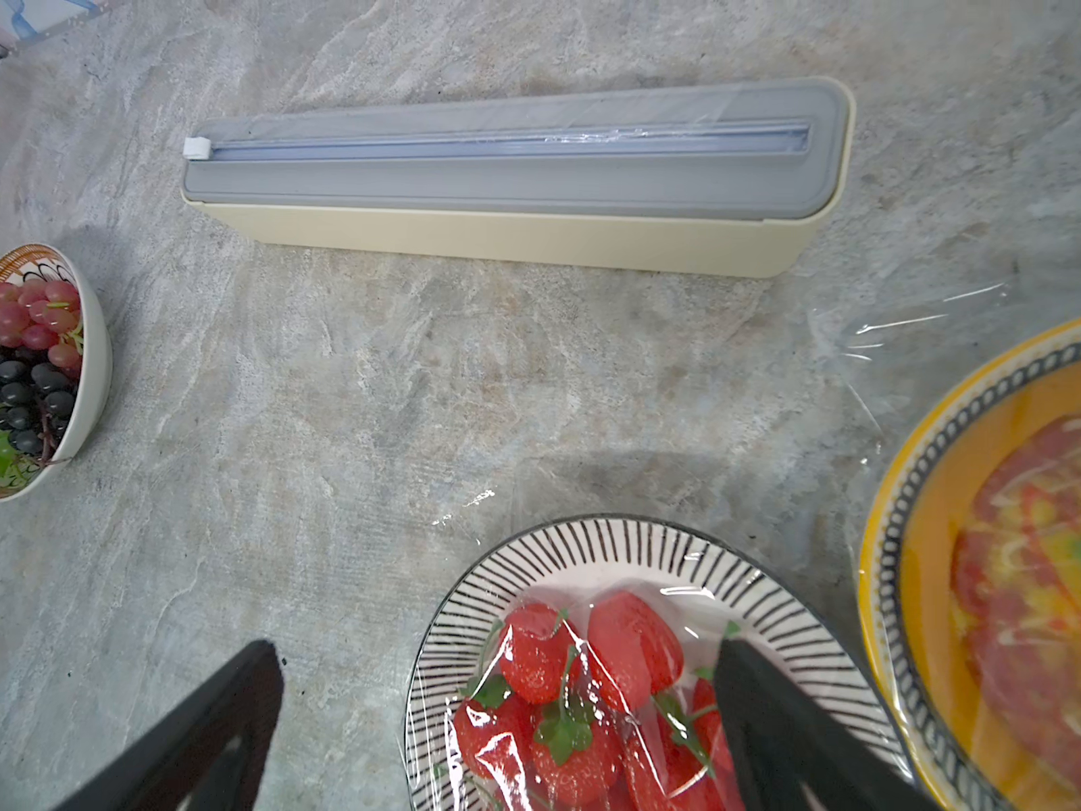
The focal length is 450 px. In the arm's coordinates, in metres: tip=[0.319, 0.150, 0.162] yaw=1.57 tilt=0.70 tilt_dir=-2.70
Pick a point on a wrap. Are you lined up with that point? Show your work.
Wrap: pixel (594, 674)
Going straight down, the gripper lands at: (604, 564)
Error right in the picture ≈ -0.003 m
Error up in the picture ≈ -0.041 m
Picture right, in the arm's axes = (cos(yaw), sin(yaw)) = (cos(1.57), sin(1.57)) = (0.001, 1.000)
Picture up, in the arm's axes = (-sin(yaw), cos(yaw)) = (-1.000, 0.001)
Move = error right × picture right + error up × picture up = -0.003 × (0.001, 1.000) + (-0.041) × (-1.000, 0.001) = (0.041, -0.003) m
Target = tip + move = (0.319, 0.150) + (0.041, -0.003) = (0.360, 0.147) m
Length of the move = √(0.041² + (-0.003)²) = 0.041 m
Lined up (within 0.02 m)? 0.041 ≥ 0.02, so no
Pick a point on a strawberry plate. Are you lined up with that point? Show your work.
Strawberry plate: pixel (560, 555)
Going straight down, the gripper lands at: (604, 564)
Error right in the picture ≈ -0.020 m
Error up in the picture ≈ 0.004 m
Picture right, in the arm's axes = (cos(yaw), sin(yaw)) = (cos(1.57), sin(1.57)) = (0.001, 1.000)
Picture up, in the arm's axes = (-sin(yaw), cos(yaw)) = (-1.000, 0.001)
Move = error right × picture right + error up × picture up = -0.020 × (0.001, 1.000) + 0.004 × (-1.000, 0.001) = (-0.004, -0.020) m
Target = tip + move = (0.319, 0.150) + (-0.004, -0.020) = (0.315, 0.130) m
Length of the move = √((-0.004)² + (-0.020)²) = 0.02040 m
Lined up (within 0.02 m)? 0.02040 ≥ 0.02, so no
